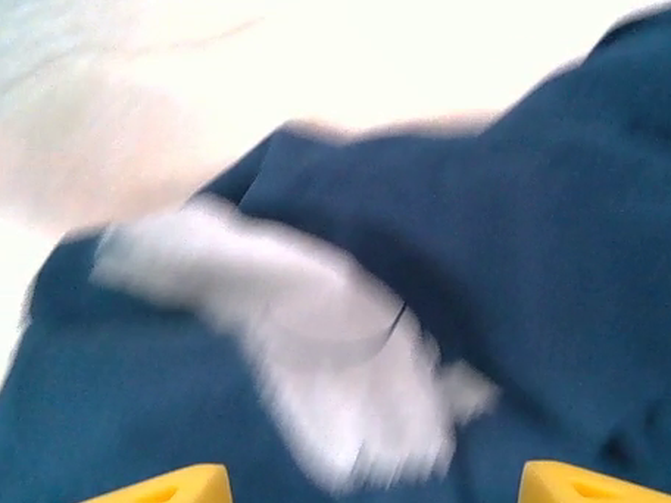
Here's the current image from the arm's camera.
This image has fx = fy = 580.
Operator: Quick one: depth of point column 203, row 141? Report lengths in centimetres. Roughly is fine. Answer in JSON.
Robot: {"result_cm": 31}
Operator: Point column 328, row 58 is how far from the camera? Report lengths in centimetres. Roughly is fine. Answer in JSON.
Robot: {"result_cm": 29}
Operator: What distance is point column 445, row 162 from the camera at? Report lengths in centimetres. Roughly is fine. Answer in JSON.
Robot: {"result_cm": 21}
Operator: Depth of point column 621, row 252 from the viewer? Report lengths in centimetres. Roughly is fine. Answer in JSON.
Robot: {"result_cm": 17}
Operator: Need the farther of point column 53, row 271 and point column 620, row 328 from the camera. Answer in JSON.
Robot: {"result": "point column 53, row 271"}
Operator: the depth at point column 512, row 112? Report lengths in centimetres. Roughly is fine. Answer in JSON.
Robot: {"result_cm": 21}
